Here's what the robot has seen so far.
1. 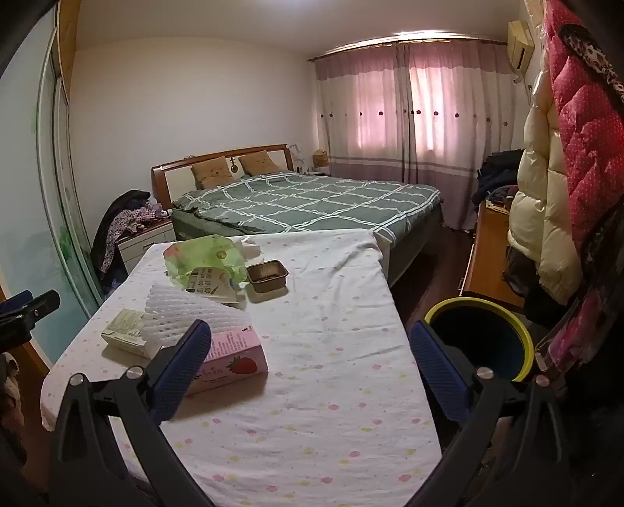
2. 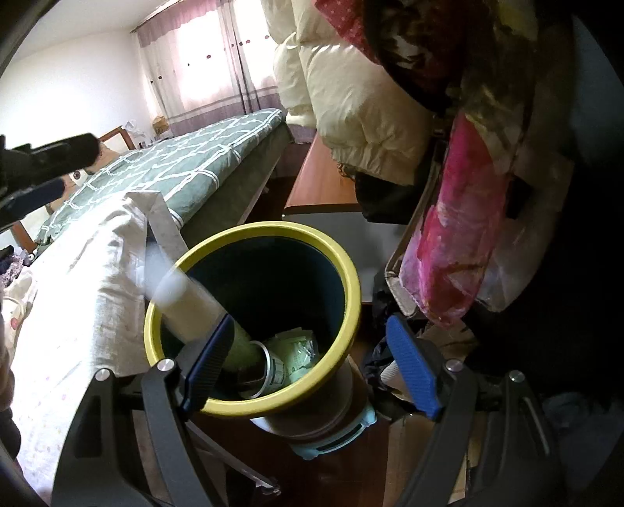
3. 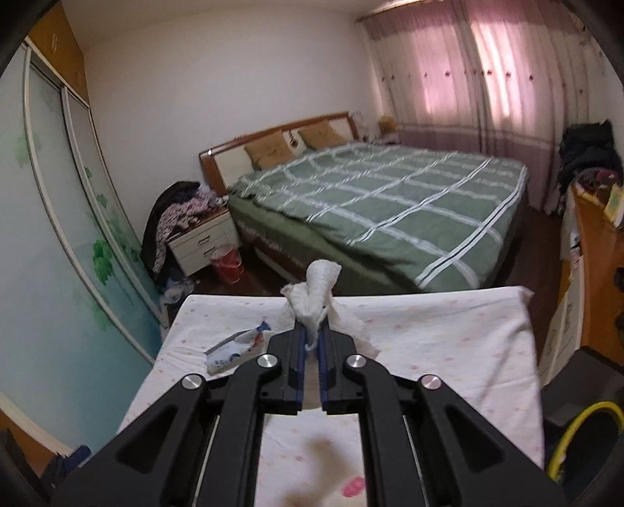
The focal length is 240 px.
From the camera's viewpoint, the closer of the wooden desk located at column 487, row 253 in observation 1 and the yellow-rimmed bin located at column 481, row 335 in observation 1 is the yellow-rimmed bin.
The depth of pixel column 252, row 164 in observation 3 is 7.2 feet.
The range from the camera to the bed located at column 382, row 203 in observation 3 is 3.7 feet.
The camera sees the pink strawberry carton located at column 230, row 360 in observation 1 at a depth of 0.8 feet.
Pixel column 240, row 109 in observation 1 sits 8.3 feet from the camera.
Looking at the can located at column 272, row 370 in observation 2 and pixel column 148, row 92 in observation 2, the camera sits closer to the can located at column 272, row 370 in observation 2.
